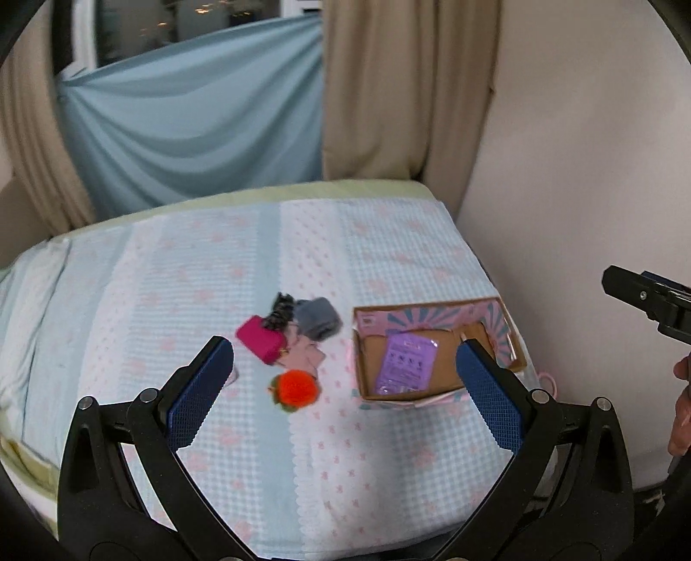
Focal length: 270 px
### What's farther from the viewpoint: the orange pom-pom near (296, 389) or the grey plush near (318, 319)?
The grey plush

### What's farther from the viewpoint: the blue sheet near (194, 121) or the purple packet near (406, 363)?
The blue sheet

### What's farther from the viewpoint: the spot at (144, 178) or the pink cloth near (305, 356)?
The spot at (144, 178)

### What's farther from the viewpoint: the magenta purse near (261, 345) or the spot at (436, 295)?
The spot at (436, 295)

